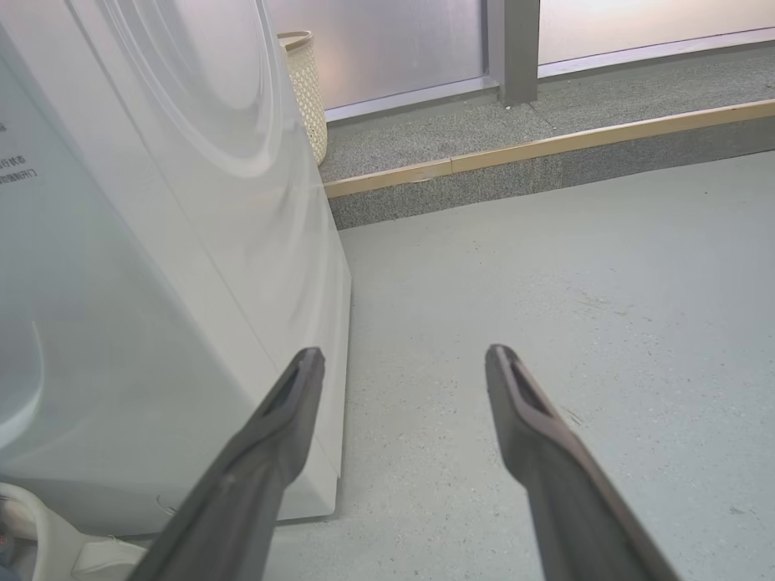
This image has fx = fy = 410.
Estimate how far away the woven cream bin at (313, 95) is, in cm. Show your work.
Physical size ≈ 21.3 cm
Opposite edges: (294, 32), (327, 141)
Size in pixels = √((327 - 294)² + (141 - 32)²) = 114 px
Distance from the camera = focal length × physical size / size in pixels = 410 × 21.3 / 114 = 76.6 cm
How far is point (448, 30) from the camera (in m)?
0.93
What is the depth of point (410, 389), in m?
0.56
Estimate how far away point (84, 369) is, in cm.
24.6
